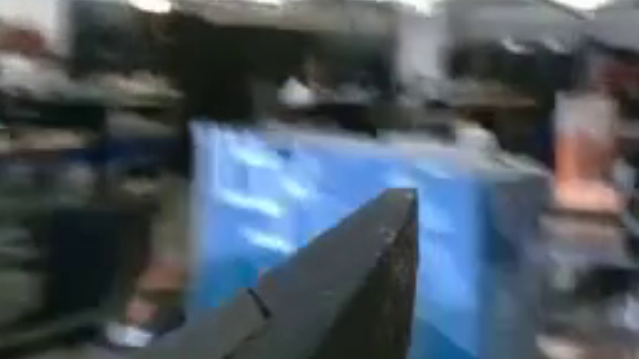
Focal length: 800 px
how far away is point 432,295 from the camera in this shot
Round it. about 0.4 meters
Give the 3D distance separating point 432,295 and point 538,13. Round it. about 4.6 meters
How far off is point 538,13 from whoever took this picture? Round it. about 4.7 meters
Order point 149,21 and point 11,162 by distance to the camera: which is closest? point 11,162
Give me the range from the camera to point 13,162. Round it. about 4.1 meters
